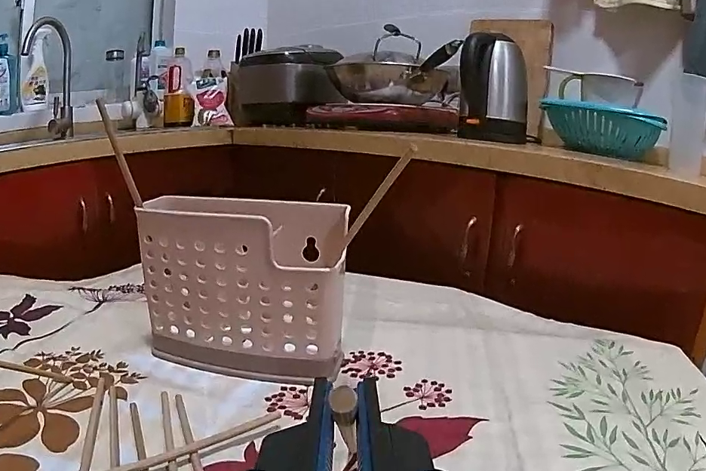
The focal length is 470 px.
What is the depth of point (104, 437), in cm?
30.5
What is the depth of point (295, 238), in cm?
41.5
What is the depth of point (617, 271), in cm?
62.2
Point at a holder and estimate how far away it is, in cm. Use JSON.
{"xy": [244, 286], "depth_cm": 37.7}
